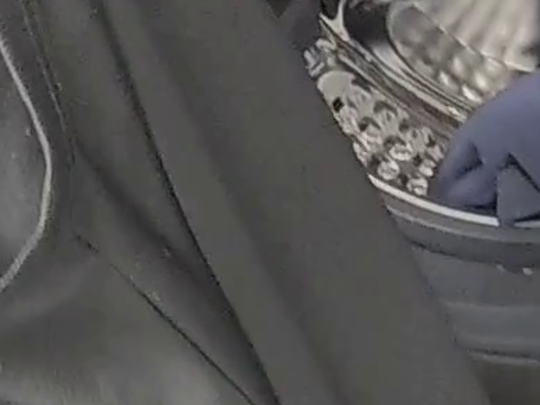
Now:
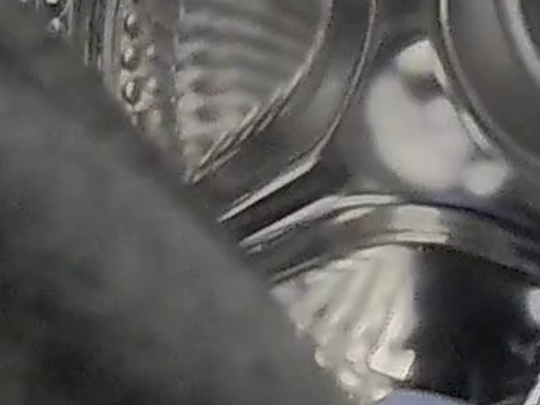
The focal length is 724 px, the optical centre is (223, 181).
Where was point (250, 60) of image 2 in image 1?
out of view
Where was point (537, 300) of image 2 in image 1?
out of view
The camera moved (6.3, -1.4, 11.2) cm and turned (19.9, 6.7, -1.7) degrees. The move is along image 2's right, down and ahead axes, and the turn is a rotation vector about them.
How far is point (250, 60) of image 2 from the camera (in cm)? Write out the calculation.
Same point in image 1: out of view, so can't triangulate
Estimated depth ≈ 45.3 cm
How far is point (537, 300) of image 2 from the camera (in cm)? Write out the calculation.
Same point in image 1: out of view, so can't triangulate
Estimated depth ≈ 44.4 cm
